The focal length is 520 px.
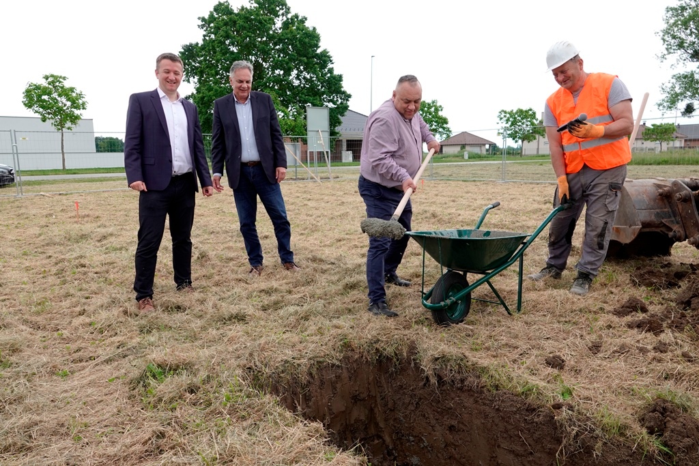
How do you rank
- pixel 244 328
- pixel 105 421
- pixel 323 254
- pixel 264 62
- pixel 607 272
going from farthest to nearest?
pixel 264 62 > pixel 323 254 > pixel 607 272 > pixel 244 328 > pixel 105 421

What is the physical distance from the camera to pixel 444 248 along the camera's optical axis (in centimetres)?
331

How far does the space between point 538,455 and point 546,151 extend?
1588 centimetres

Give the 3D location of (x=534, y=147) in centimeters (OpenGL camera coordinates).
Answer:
(589, 271, -1648)

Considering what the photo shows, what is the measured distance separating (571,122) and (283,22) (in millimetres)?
31785

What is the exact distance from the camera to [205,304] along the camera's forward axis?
4121 millimetres

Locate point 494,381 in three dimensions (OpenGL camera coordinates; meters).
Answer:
(0.78, -0.80, -2.79)

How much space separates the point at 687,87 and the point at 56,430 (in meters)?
33.1

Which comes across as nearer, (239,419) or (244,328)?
(239,419)

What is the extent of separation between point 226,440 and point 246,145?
120 inches

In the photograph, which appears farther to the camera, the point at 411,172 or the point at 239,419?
the point at 411,172

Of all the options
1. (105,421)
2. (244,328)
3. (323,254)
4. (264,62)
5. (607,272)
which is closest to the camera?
(105,421)

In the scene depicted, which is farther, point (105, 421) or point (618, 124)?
point (618, 124)

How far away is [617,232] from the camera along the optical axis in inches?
173

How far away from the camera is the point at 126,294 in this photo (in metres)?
4.37

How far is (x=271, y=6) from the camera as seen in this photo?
32094 mm

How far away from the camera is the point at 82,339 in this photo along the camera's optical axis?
348 cm

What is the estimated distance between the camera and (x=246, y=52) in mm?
31750

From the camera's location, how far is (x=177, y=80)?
3945 mm

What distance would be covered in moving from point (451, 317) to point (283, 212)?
213 centimetres

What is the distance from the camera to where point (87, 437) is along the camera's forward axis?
2.32 metres

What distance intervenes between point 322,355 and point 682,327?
2314mm

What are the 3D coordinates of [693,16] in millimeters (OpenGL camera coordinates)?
(18403, 11563, -27719)
